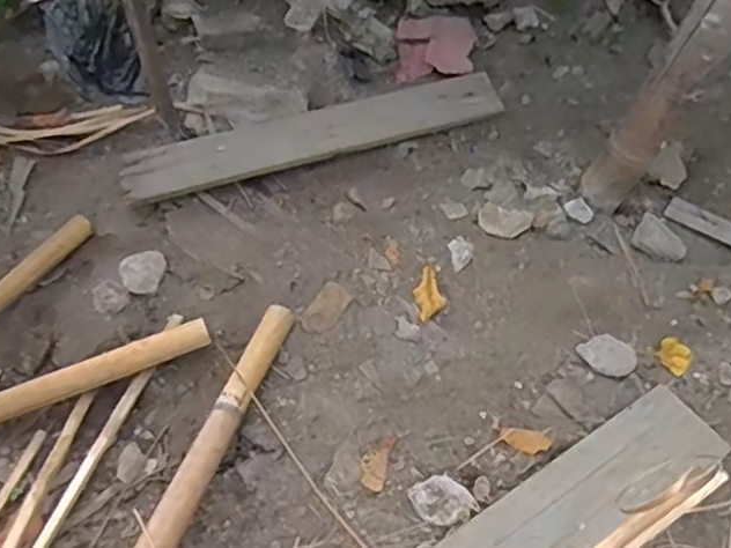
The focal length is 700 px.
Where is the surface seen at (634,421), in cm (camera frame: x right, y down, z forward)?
(32.5, 17.9, 87.0)

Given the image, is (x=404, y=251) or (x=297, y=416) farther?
(x=404, y=251)

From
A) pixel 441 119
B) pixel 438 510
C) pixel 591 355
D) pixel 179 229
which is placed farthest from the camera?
pixel 441 119

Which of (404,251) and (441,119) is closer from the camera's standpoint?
(404,251)

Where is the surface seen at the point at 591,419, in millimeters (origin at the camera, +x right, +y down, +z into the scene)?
(279, 179, 883)

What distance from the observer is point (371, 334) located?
3.081 ft

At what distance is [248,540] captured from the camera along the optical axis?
809mm

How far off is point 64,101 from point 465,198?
0.681 metres

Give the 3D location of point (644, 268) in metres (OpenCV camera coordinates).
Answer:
(0.386, -0.007, 0.995)

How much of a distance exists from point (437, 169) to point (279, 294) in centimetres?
31.9

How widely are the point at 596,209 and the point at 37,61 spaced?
3.099ft

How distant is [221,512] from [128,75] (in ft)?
2.453

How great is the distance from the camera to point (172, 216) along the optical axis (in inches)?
40.40

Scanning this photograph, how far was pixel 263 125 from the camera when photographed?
1078 mm

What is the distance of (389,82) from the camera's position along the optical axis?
1.163 m

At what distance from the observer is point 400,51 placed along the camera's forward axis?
118.2 centimetres

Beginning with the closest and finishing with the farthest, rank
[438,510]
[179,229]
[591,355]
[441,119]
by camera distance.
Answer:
[438,510]
[591,355]
[179,229]
[441,119]

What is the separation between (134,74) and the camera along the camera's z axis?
3.852 feet

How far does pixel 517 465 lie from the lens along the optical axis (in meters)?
0.857

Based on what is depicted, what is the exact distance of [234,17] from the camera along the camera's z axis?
3.879ft

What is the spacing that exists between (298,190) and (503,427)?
453mm

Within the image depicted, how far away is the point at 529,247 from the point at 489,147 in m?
0.182

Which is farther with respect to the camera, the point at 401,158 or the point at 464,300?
the point at 401,158
